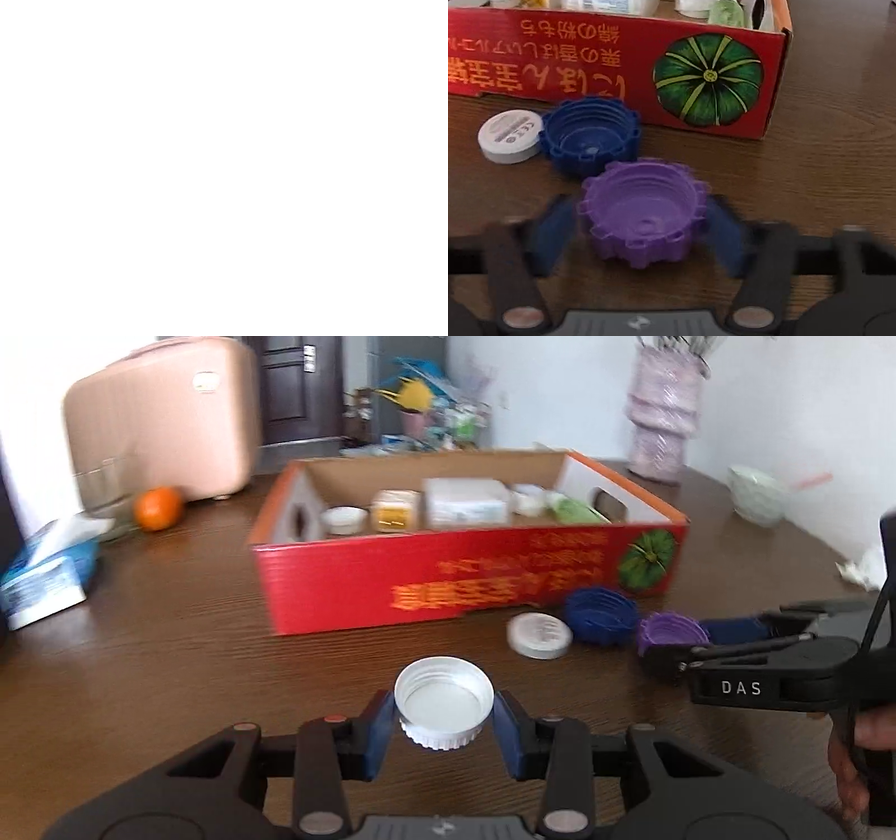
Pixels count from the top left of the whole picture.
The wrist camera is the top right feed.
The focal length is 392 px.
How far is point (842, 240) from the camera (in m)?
0.08
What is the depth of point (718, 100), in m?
0.21
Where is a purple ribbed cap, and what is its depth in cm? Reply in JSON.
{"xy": [642, 213], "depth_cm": 14.5}
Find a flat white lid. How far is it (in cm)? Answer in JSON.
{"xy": [511, 136], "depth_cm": 20.9}
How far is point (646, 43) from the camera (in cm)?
20.0
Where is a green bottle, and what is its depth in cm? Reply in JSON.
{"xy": [726, 10], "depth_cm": 30.7}
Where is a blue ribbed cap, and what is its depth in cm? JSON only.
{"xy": [592, 134], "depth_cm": 20.6}
